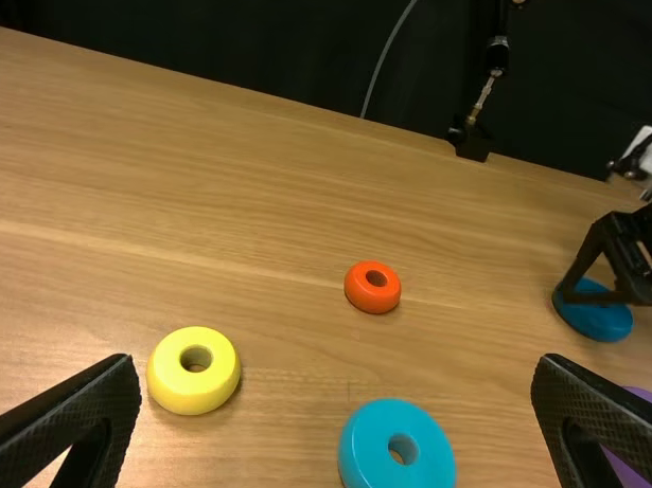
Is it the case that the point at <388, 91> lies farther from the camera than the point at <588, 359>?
Yes.
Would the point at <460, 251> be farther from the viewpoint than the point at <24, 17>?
No.
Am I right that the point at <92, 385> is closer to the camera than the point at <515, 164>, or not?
Yes.
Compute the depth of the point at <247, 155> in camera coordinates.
0.439 meters.
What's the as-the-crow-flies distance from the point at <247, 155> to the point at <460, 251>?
0.240 meters.
